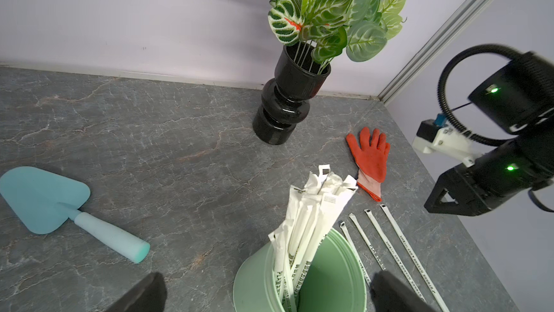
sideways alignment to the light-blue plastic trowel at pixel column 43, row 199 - left by 294 mm
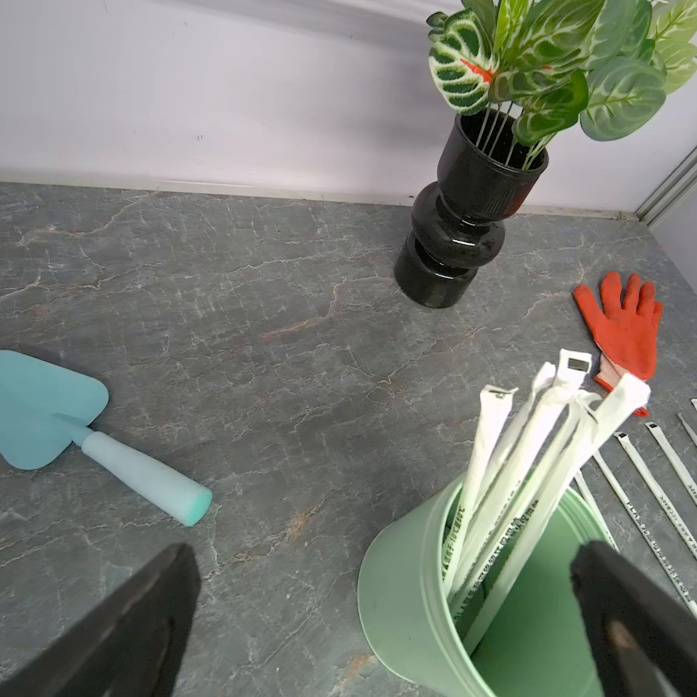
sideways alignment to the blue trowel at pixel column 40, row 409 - left by 256 mm
